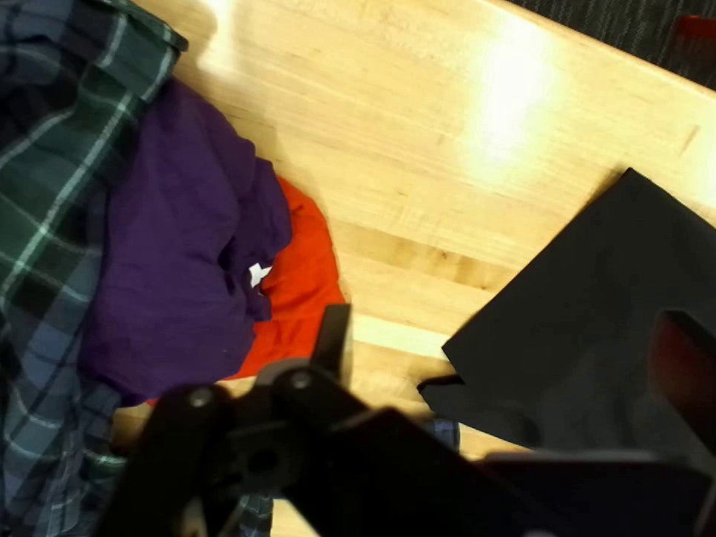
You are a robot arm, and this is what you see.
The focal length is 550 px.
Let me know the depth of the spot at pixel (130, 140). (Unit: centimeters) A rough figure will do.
The depth is 31 cm.

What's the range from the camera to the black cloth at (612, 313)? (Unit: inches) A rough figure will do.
Somewhere near 18 in.

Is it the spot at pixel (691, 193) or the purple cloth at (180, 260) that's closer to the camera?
the purple cloth at (180, 260)

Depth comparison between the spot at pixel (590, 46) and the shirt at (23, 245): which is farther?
That's the spot at pixel (590, 46).

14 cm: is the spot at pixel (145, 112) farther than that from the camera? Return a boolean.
true

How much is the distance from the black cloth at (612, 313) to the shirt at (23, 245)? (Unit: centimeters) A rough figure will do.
Looks like 43 cm.

